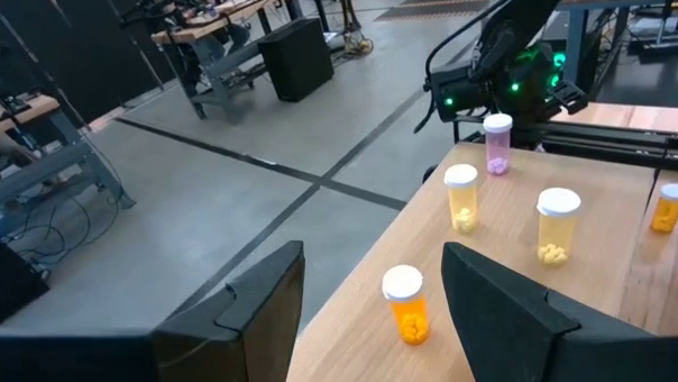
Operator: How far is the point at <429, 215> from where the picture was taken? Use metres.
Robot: 0.363
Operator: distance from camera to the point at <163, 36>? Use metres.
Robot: 3.067
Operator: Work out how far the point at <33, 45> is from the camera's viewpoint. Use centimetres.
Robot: 349.3
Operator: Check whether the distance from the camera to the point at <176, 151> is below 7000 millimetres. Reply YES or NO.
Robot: YES.
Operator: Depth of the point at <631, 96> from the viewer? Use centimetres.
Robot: 180.5
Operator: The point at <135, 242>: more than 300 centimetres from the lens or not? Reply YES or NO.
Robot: NO.
